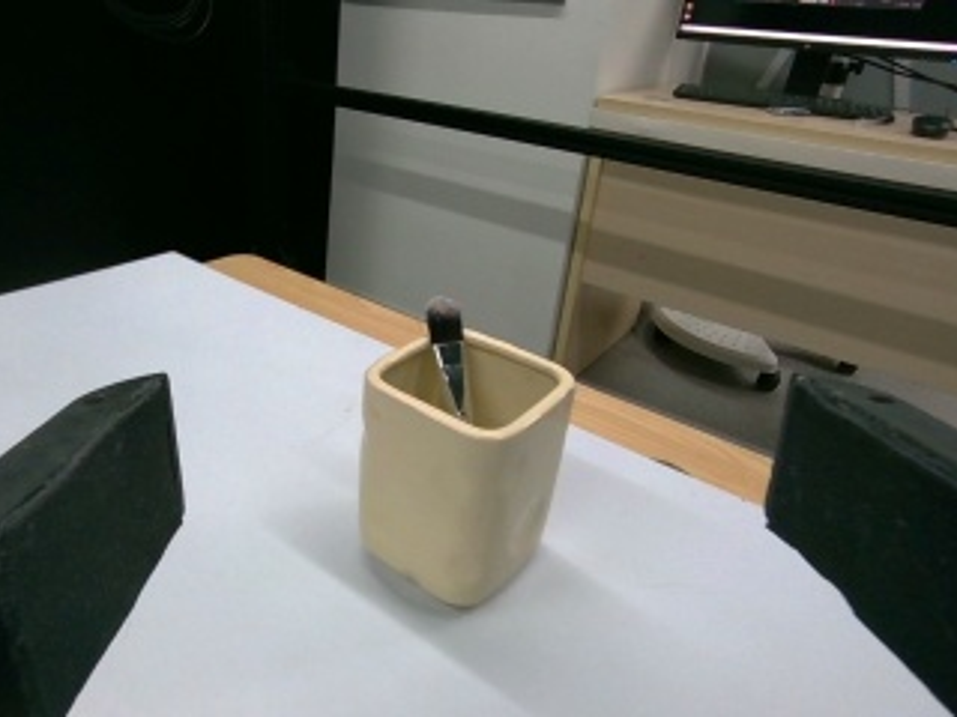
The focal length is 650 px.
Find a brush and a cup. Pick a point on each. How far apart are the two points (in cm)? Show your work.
Brush: pixel (450, 359), depth ≈ 32.9 cm
Cup: pixel (465, 461), depth ≈ 26.7 cm
Offset in the image plane ≈ 4.2 cm
Depth offset = 32.9 - 26.7 = 6.2 cm
Total distance = √(offset in the image plane² + depth offset²) = √(4.2² + 6.2²) = 7.5 cm
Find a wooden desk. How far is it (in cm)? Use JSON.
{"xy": [832, 225], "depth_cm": 120.3}
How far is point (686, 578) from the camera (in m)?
0.344
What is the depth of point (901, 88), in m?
1.630
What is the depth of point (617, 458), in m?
0.436
